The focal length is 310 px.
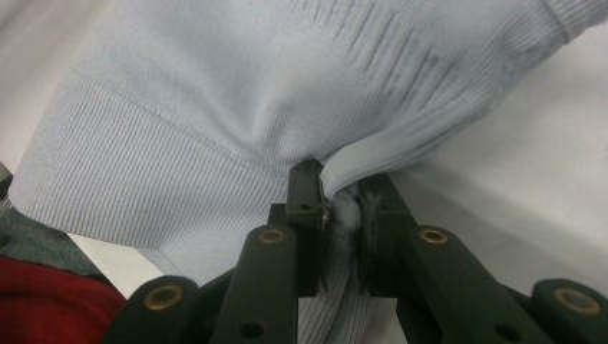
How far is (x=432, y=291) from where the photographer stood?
56mm

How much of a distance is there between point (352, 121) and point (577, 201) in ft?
0.307

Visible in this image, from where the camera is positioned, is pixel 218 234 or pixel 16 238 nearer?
pixel 218 234

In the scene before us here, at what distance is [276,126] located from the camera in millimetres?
99

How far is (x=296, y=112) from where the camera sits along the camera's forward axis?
9.7cm

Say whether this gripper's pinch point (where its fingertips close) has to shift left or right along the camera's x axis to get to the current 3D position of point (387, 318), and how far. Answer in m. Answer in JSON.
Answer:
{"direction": "right", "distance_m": 0.020}

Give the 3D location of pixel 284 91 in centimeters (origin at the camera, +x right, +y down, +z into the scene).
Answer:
(-0.6, -2.9, 11.0)

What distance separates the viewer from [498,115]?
0.130 meters

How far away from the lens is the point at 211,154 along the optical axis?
11.3 cm

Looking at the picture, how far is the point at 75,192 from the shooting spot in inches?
4.69

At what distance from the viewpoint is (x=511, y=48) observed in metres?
0.081

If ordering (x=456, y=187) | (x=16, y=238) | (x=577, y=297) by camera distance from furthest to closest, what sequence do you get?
(x=16, y=238) → (x=456, y=187) → (x=577, y=297)

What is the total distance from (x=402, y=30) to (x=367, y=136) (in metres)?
0.044

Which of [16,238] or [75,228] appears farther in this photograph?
[16,238]

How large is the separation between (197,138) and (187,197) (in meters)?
0.022

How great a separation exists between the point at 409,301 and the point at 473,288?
20 millimetres

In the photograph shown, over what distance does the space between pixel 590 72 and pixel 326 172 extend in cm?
11.8

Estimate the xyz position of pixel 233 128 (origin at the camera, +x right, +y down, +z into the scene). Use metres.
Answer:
(-0.024, -0.015, 0.108)

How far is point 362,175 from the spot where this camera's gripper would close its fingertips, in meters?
0.027

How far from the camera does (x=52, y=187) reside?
0.397ft

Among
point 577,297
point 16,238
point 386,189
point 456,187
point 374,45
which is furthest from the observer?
point 16,238

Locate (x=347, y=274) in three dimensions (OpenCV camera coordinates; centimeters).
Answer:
(1.3, 2.9, 8.8)

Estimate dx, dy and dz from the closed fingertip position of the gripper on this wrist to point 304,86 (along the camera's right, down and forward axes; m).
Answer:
(-0.008, -0.040, 0.001)

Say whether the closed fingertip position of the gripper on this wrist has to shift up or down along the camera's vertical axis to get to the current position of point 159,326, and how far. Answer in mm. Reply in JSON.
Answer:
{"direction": "down", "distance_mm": 17}

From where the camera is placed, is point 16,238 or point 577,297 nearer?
point 577,297

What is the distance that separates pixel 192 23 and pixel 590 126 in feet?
0.513

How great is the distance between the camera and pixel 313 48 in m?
0.116
